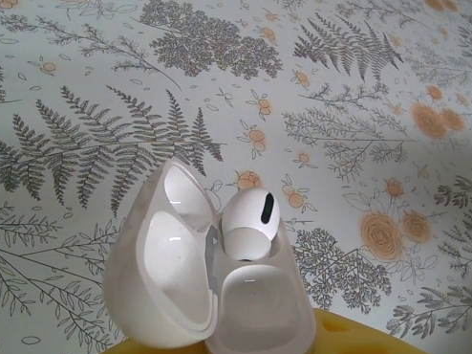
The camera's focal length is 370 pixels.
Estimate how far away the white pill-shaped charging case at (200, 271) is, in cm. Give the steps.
True span ≈ 4.0 cm
Edge pixels: (120, 232), (315, 327)
Span in the image = √((315 − 120)² + (327 − 232)²) = 217 px
Depth = focal length × true span ÷ span in the image = 370 × 4.0 ÷ 217 = 6.8 cm
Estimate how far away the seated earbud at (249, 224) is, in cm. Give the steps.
True span ≈ 1.4 cm
Edge pixels: (222, 224), (278, 224)
Span in the image = 278 − 222 = 56 px
Depth = focal length × true span ÷ span in the image = 370 × 1.4 ÷ 56 = 9.2 cm
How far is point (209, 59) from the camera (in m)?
0.320
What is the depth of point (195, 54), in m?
0.317
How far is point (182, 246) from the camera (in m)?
0.075
